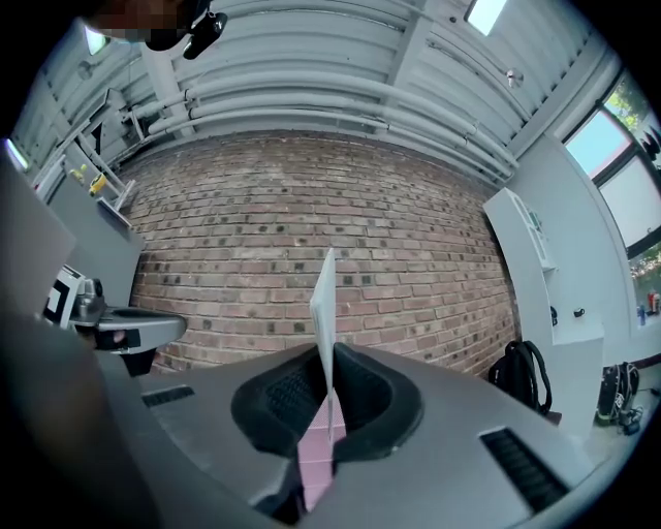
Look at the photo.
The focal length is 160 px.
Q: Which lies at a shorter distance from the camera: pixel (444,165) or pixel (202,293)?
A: pixel (202,293)
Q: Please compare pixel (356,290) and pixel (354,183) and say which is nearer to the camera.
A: pixel (356,290)
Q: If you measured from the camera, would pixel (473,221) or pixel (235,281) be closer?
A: pixel (235,281)
